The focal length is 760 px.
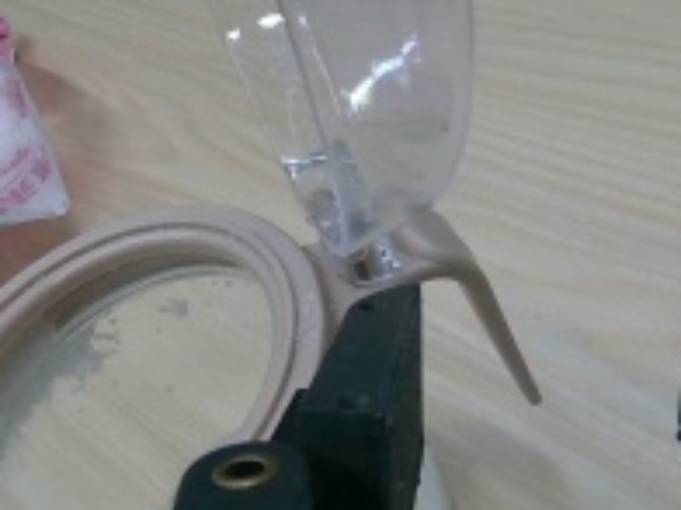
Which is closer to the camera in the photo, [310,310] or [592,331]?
[310,310]

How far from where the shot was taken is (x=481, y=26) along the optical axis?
0.333 meters

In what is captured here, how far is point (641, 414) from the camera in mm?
190

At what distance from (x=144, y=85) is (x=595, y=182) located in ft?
0.773

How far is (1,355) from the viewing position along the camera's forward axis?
0.512 ft

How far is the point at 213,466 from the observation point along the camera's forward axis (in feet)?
0.235

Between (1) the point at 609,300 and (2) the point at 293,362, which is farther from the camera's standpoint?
(1) the point at 609,300

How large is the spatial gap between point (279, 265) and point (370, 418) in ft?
0.226

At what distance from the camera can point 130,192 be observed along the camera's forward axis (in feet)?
1.110

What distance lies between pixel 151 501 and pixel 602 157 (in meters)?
0.182

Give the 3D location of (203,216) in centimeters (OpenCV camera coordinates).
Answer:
(-2.5, -0.7, 15.4)

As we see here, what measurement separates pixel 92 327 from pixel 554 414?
11.7 centimetres

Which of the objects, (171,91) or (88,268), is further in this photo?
(171,91)

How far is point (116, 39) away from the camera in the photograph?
17.13 inches

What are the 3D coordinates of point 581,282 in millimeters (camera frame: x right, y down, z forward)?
(75, 8, 225)

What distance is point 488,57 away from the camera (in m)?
0.317

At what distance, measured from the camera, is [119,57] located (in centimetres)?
42.0

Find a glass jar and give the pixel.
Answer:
(126,404)
